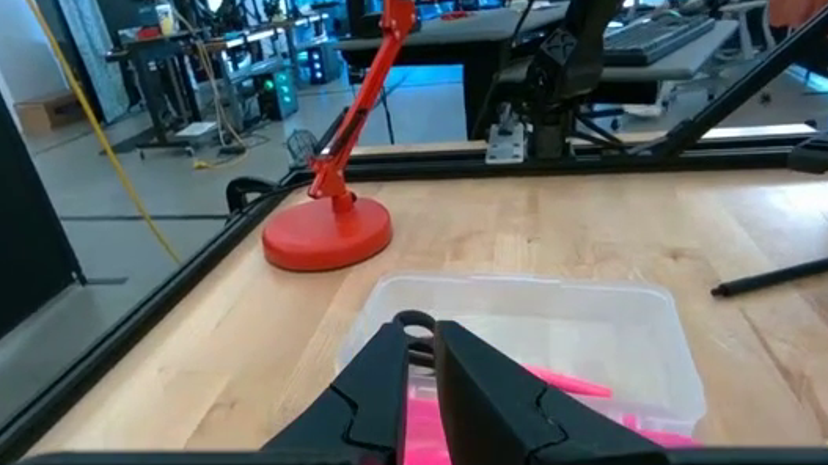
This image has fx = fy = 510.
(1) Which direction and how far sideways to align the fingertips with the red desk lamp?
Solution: To line the gripper up with the red desk lamp, it needs to move 60mm left.
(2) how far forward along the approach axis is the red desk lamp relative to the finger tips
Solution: The fingertips would draw even with the red desk lamp after a forward move of 429mm.
